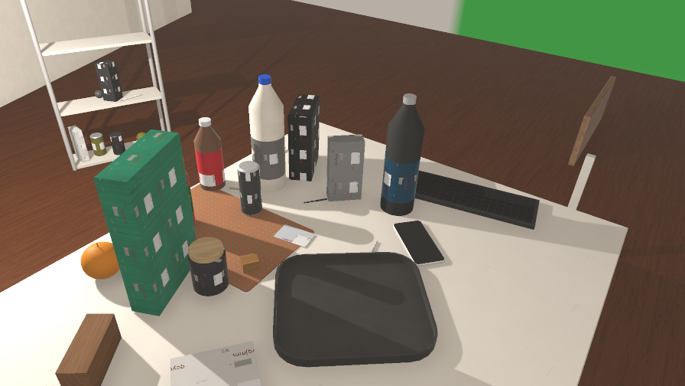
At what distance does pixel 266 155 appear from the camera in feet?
4.156

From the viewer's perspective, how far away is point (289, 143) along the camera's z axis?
52.12 inches

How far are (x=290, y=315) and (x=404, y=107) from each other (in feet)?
1.737

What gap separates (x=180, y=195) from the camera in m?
0.971

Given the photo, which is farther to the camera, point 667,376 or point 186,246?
point 667,376

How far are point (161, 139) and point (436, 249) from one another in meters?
0.649

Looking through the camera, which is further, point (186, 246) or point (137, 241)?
point (186, 246)

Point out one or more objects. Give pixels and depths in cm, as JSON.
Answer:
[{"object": "bottle", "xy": [402, 158], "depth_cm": 117.0}, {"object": "block", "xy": [90, 351], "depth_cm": 80.7}, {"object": "box", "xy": [345, 167], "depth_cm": 125.4}, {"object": "keyboard", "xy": [477, 199], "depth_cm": 131.0}]

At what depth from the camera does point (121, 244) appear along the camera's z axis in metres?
0.862

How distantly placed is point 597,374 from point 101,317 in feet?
5.368

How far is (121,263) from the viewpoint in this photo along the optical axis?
2.920 feet

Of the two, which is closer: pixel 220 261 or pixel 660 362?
pixel 220 261

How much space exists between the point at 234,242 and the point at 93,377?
0.424 meters

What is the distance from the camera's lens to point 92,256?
0.992 m

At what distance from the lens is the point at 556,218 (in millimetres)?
1280

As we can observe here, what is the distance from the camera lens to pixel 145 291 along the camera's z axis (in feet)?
3.017

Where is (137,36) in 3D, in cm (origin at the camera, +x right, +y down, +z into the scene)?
(-111.0, -84.5, 263.9)

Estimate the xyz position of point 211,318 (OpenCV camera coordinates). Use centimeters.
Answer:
(-25.7, 24.5, 95.7)
